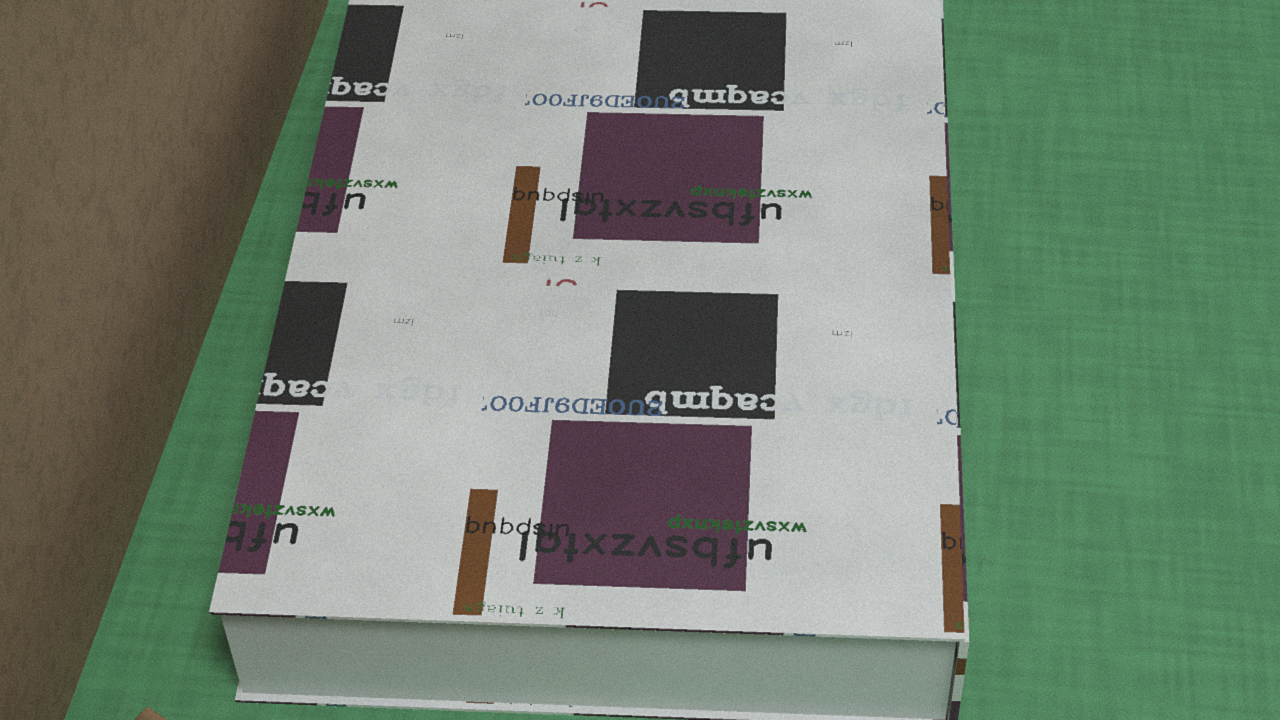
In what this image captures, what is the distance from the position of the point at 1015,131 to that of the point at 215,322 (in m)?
0.229

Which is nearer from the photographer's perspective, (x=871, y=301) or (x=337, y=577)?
(x=337, y=577)

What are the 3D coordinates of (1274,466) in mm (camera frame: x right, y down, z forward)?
(156, 26, 556)

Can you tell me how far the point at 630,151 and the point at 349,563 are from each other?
145mm

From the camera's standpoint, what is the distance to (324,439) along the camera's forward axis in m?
0.523

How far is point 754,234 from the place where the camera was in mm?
564

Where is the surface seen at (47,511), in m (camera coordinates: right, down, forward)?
(-0.130, 0.033, 0.495)

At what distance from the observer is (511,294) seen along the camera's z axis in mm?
552

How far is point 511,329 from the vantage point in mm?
545

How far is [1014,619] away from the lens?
0.528 m

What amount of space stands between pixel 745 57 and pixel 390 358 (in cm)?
13.8

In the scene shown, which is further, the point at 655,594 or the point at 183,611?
the point at 183,611

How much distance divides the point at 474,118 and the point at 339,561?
5.75 inches

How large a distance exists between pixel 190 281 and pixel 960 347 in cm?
19.9

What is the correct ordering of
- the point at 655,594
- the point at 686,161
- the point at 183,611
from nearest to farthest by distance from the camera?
the point at 655,594 < the point at 183,611 < the point at 686,161

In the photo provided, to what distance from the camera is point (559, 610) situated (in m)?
0.490

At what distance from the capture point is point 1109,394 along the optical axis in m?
0.573

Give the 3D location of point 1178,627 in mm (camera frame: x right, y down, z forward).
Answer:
(125, 62, 525)

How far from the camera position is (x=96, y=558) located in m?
0.528

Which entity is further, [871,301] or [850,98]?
[850,98]

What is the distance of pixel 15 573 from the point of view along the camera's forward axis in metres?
0.480

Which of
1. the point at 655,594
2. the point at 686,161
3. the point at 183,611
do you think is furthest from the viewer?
the point at 686,161

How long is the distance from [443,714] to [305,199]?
14.2 centimetres
